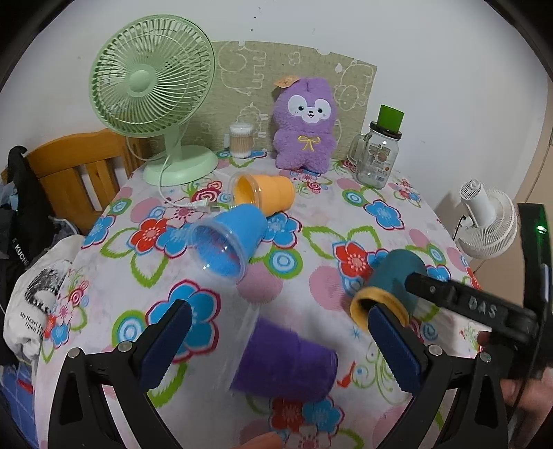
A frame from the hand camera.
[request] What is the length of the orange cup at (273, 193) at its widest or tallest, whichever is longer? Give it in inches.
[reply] 3.7
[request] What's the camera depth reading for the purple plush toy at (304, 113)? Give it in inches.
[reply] 14.7
